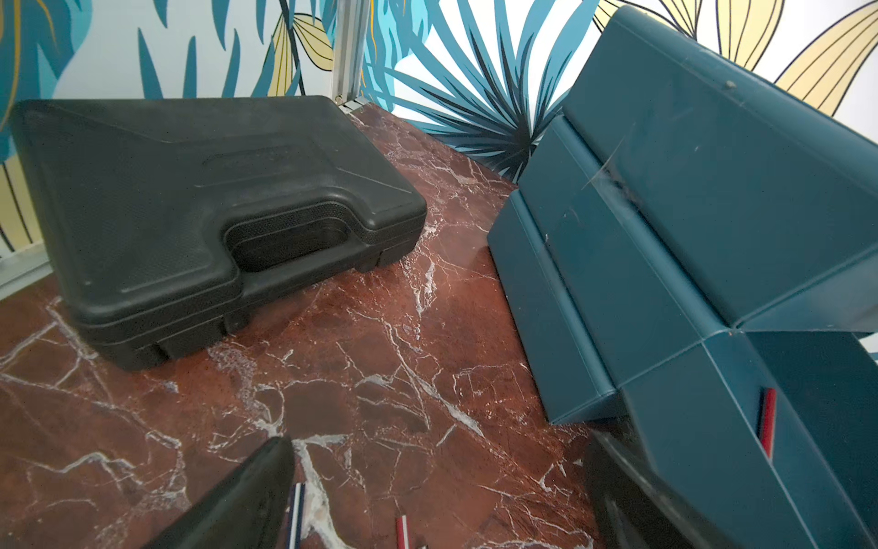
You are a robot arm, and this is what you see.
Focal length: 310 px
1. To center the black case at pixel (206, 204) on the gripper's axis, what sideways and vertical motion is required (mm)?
Roughly 150 mm to the left and 35 mm up.
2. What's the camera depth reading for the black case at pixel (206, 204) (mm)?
199 mm, roughly.
